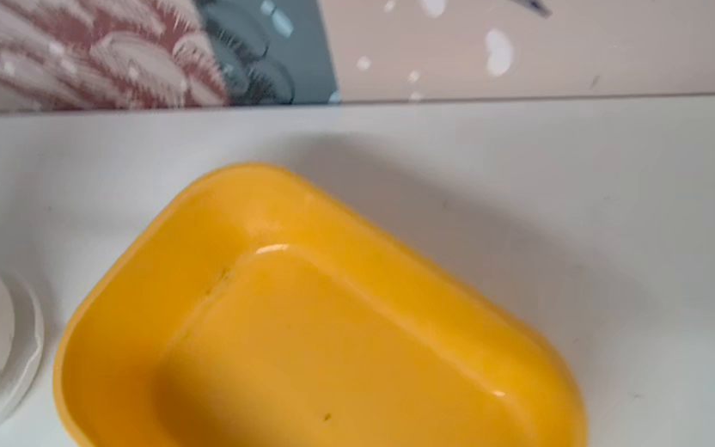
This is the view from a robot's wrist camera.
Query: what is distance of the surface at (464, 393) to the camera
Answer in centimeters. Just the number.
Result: 30.2
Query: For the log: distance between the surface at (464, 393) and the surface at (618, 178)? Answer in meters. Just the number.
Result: 0.155
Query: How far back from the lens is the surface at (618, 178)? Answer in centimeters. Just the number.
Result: 35.1
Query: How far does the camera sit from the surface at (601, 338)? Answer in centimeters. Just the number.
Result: 30.4
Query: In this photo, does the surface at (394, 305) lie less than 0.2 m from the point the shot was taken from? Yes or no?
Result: no
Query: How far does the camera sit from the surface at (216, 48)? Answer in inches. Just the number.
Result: 17.1
